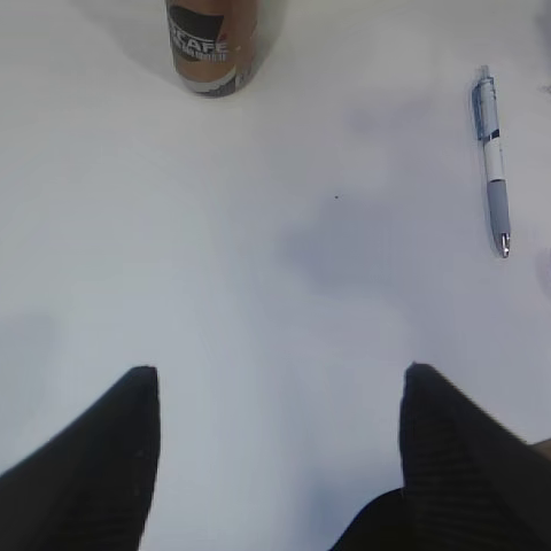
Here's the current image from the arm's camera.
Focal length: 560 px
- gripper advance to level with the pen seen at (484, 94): 33.5 centimetres
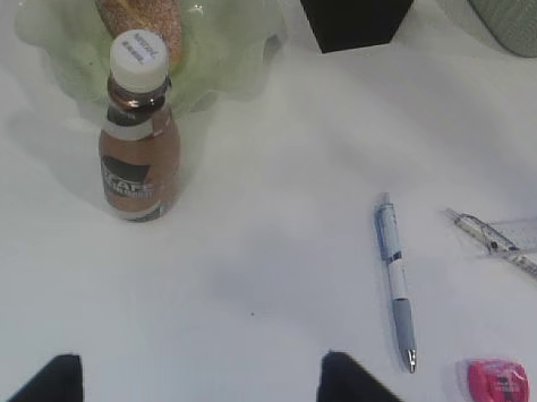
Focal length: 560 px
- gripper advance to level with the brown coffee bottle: 24.6 centimetres
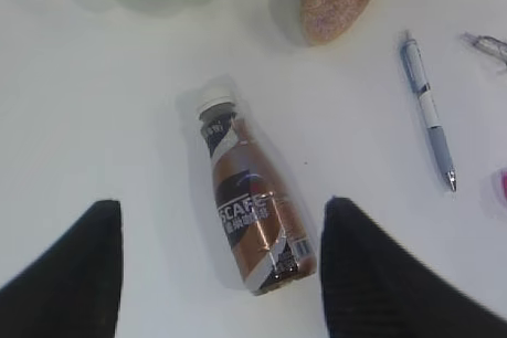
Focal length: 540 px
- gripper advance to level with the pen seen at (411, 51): 37.3 centimetres
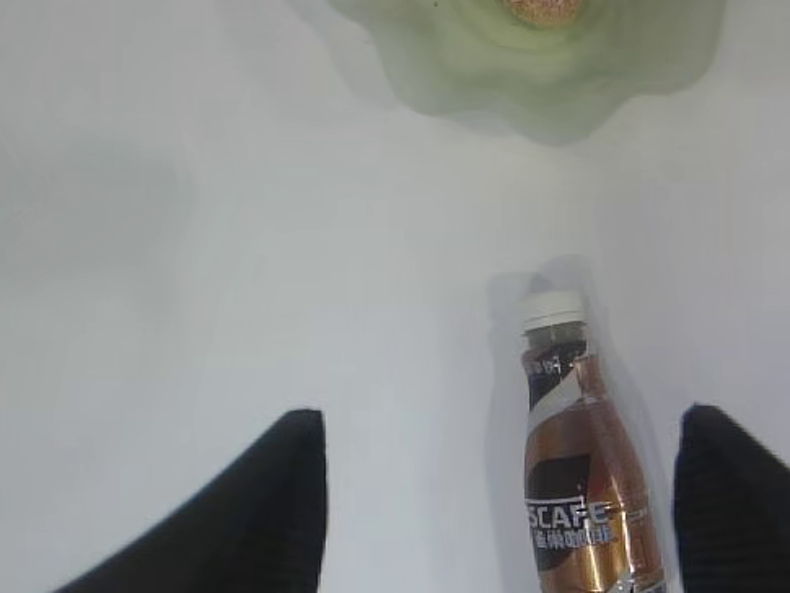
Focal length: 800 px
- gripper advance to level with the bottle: 19.0 centimetres
